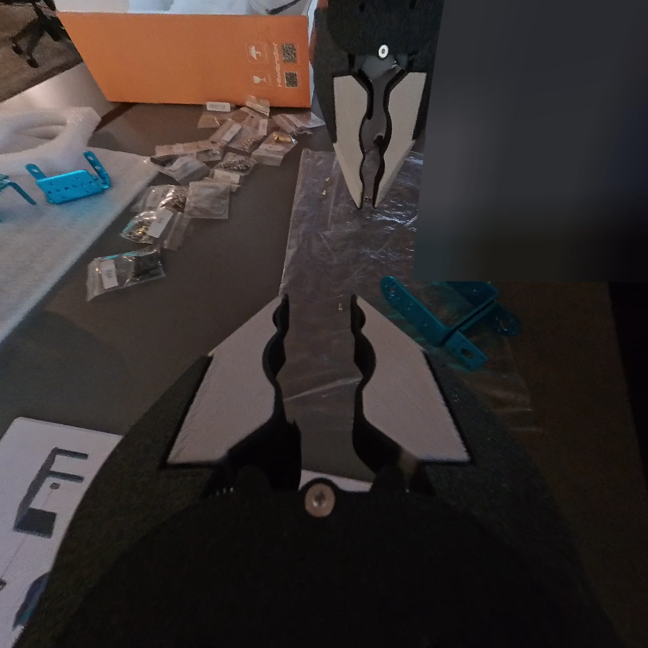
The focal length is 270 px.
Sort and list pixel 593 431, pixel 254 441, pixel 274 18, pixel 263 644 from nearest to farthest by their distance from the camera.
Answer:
pixel 263 644 → pixel 254 441 → pixel 593 431 → pixel 274 18

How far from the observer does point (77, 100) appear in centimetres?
38.4

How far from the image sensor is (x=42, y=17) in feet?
7.406

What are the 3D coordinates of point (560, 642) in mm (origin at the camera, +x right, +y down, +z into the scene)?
(32, 43, 37)

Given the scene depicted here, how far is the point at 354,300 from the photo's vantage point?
0.130 m

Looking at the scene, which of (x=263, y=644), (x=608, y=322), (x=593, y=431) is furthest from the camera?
(x=608, y=322)

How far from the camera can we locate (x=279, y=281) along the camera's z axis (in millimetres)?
230

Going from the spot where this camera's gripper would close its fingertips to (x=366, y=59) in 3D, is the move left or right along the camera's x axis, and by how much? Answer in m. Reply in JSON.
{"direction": "right", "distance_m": 0.030}

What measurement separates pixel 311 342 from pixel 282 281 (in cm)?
6.2

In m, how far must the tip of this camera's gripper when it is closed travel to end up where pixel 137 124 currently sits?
0.399

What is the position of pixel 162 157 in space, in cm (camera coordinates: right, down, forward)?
(-17.7, -18.3, 29.8)

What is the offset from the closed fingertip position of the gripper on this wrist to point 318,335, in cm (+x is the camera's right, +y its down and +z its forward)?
(-0.4, 2.3, 5.3)

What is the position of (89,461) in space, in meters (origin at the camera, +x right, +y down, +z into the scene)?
(-0.140, 0.082, 0.162)

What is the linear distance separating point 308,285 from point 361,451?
16.8 centimetres

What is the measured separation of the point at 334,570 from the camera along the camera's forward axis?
0.043 meters

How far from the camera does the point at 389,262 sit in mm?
241

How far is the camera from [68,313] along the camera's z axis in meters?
0.213

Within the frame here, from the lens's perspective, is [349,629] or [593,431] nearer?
[349,629]

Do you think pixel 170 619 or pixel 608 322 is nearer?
pixel 170 619

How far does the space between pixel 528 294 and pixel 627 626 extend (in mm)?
196

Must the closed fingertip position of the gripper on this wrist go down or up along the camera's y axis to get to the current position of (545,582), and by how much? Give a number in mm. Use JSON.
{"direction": "down", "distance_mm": 57}

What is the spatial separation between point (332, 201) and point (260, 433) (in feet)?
0.866

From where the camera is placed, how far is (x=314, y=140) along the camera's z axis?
1.106 ft

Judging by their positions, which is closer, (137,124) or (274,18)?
(274,18)

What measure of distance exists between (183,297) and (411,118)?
227 millimetres

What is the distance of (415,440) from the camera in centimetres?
6.7

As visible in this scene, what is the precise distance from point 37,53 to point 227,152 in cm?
378.8
